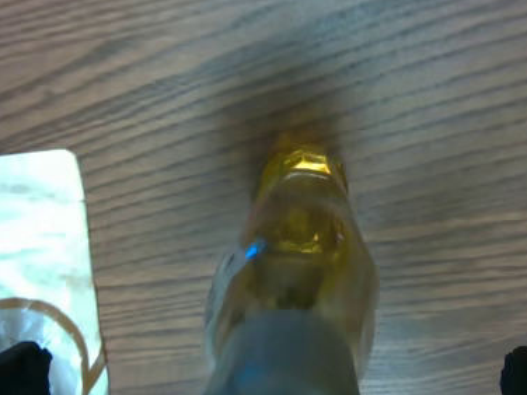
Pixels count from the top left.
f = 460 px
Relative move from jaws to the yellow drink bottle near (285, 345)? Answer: Right: 0.0 cm, up: 1.2 cm and back: 0.6 cm.
